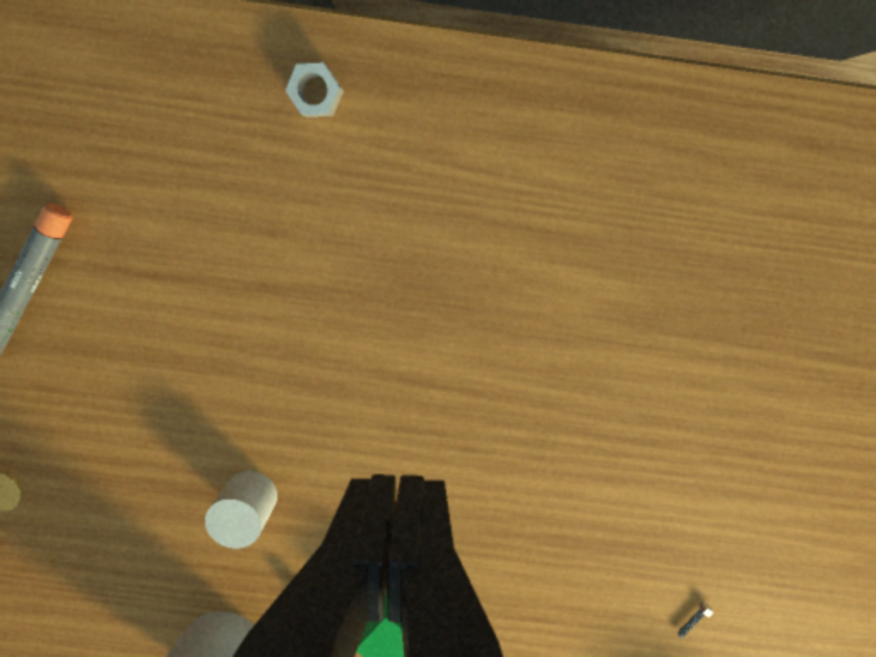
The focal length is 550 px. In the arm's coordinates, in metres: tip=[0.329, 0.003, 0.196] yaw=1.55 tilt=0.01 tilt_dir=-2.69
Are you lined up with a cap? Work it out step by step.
Cap: at (242, 509)
Spot straight below the gripper: (421, 346)
Offset right in the picture ≈ -0.082 m
Offset up in the picture ≈ -0.075 m
Picture right, in the arm's axes = (cos(yaw), sin(yaw)) = (cos(1.55), sin(1.55)) = (0.021, 1.000)
Picture up, in the arm's axes = (-sin(yaw), cos(yaw)) = (-1.000, 0.021)
Move = offset right × picture right + offset up × picture up = -0.082 × (0.021, 1.000) + (-0.075) × (-1.000, 0.021) = (0.073, -0.084) m
New position = tip + move = (0.329, 0.003) + (0.073, -0.084) = (0.402, -0.081) m
Distance to move = √(0.073² + (-0.084)²) = 0.111 m
Lined up (within 0.02 m)? 0.111 ≥ 0.02, so no
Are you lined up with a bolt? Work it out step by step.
Bolt: at (695, 618)
Spot straight below the gripper: (421, 346)
Offset right in the picture ≈ 0.152 m
Offset up in the picture ≈ -0.150 m
Picture right, in the arm's axes = (cos(yaw), sin(yaw)) = (cos(1.55), sin(1.55)) = (0.021, 1.000)
Picture up, in the arm's axes = (-sin(yaw), cos(yaw)) = (-1.000, 0.021)
Move = offset right × picture right + offset up × picture up = 0.152 × (0.021, 1.000) + (-0.150) × (-1.000, 0.021) = (0.153, 0.149) m
New position = tip + move = (0.329, 0.003) + (0.153, 0.149) = (0.482, 0.152) m
Distance to move = √(0.153² + 0.149²) = 0.214 m
Lined up (within 0.02 m)? 0.214 ≥ 0.02, so no
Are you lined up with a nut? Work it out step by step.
Nut: at (298, 86)
Spot straight below the gripper: (421, 346)
Offset right in the picture ≈ -0.051 m
Offset up in the picture ≈ 0.113 m
Picture right, in the arm's axes = (cos(yaw), sin(yaw)) = (cos(1.55), sin(1.55)) = (0.021, 1.000)
Picture up, in the arm's axes = (-sin(yaw), cos(yaw)) = (-1.000, 0.021)
Move = offset right × picture right + offset up × picture up = -0.051 × (0.021, 1.000) + 0.113 × (-1.000, 0.021) = (-0.114, -0.049) m
New position = tip + move = (0.329, 0.003) + (-0.114, -0.049) = (0.215, -0.046) m
Distance to move = √((-0.114)² + (-0.049)²) = 0.124 m
Lined up (within 0.02 m)? 0.124 ≥ 0.02, so no
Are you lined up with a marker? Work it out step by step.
Marker: at (31, 267)
Spot straight below the gripper: (421, 346)
Offset right in the picture ≈ -0.174 m
Offset up in the picture ≈ 0.035 m
Picture right, in the arm's axes = (cos(yaw), sin(yaw)) = (cos(1.55), sin(1.55)) = (0.021, 1.000)
Picture up, in the arm's axes = (-sin(yaw), cos(yaw)) = (-1.000, 0.021)
Move = offset right × picture right + offset up × picture up = -0.174 × (0.021, 1.000) + 0.035 × (-1.000, 0.021) = (-0.039, -0.173) m
New position = tip + move = (0.329, 0.003) + (-0.039, -0.173) = (0.290, -0.170) m
Distance to move = √((-0.039)² + (-0.173)²) = 0.177 m
Lined up (within 0.02 m)? 0.177 ≥ 0.02, so no
